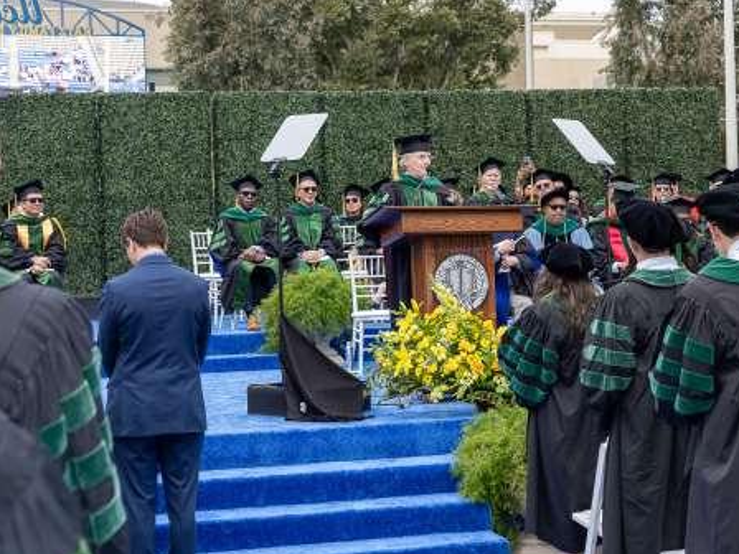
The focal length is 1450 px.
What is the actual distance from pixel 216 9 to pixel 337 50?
372cm

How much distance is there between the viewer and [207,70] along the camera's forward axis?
3058 cm

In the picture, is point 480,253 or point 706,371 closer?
point 706,371

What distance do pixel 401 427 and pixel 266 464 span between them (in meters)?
0.93

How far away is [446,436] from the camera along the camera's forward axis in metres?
9.73

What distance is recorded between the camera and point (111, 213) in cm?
1950

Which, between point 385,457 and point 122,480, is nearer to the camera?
point 122,480

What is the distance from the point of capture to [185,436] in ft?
24.0

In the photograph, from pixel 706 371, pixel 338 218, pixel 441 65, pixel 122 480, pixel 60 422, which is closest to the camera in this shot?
pixel 60 422

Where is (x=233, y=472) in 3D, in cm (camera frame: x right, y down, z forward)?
(-86, 124, 922)

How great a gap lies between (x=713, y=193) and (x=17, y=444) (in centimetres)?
437

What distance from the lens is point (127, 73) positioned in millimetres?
30163

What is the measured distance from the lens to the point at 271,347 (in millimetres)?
12862

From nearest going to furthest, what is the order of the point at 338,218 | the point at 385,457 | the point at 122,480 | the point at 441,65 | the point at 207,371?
the point at 122,480
the point at 385,457
the point at 207,371
the point at 338,218
the point at 441,65

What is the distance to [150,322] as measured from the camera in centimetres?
718

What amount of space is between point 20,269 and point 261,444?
5.91m

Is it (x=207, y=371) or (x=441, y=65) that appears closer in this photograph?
(x=207, y=371)

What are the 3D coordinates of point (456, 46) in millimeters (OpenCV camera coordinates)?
(2026, -5384, 33792)

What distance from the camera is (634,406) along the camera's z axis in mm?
6685

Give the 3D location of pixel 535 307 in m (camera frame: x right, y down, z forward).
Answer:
(0.89, 0.16, 7.76)

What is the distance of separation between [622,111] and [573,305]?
1421 cm

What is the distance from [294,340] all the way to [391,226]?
1807 millimetres

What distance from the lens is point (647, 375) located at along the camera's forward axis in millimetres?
6682
